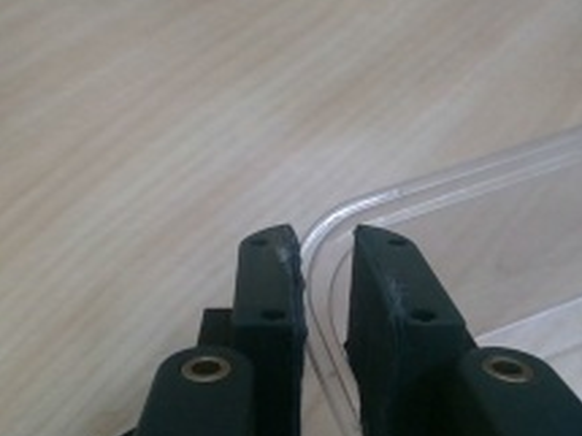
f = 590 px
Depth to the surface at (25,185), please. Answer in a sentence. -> It's 18.7 centimeters away.
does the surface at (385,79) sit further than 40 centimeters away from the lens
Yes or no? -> no
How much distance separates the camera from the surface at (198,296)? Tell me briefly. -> About 16.6 centimeters.
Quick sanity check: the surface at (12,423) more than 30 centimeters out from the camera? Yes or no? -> no
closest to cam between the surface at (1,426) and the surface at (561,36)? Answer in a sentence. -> The surface at (1,426) is in front.
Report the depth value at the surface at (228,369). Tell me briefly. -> Close to 7.1 centimeters.
